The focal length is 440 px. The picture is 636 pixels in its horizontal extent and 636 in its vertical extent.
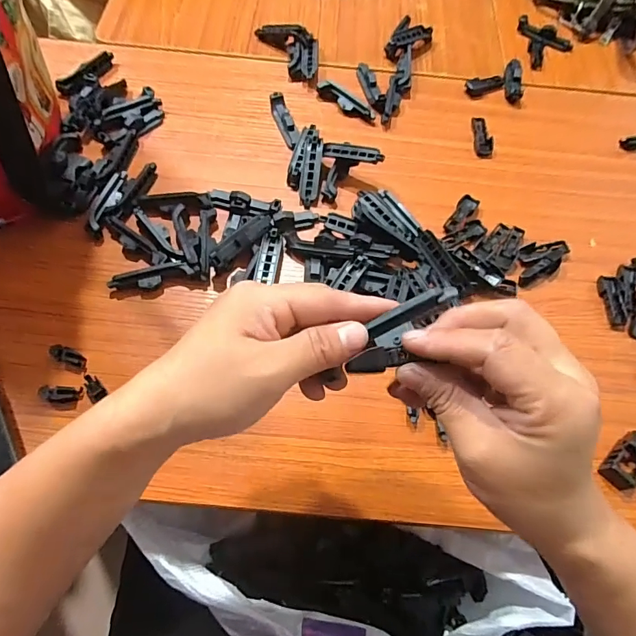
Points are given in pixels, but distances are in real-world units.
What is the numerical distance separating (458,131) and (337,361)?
41.4 centimetres

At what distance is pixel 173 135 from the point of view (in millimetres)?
481

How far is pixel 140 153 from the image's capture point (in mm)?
464

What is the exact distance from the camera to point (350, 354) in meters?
0.200

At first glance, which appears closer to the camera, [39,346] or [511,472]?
[511,472]

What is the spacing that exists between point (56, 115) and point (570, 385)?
513mm

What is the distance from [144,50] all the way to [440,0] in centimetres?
40.5

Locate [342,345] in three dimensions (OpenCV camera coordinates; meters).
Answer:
(0.011, 0.013, 0.198)

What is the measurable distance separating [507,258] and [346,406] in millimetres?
218

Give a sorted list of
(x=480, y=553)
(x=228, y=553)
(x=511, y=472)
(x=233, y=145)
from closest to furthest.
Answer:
1. (x=511, y=472)
2. (x=480, y=553)
3. (x=228, y=553)
4. (x=233, y=145)

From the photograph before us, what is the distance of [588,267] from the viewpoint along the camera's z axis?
43.5 centimetres

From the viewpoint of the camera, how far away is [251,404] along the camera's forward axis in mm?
180

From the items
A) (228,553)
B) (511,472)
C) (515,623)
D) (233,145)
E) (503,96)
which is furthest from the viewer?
(503,96)

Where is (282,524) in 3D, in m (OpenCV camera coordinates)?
(-0.035, 0.203, 0.415)

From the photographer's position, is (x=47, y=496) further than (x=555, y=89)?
No

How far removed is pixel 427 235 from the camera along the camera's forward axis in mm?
407

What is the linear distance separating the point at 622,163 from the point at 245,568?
1.943 feet

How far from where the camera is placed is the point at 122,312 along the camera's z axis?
380 millimetres

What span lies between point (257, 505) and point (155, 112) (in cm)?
41.7

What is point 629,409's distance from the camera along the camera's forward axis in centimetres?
37.6

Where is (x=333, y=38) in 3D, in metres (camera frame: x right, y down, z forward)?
(0.018, -0.350, 0.568)

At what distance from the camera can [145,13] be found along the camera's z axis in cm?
56.9
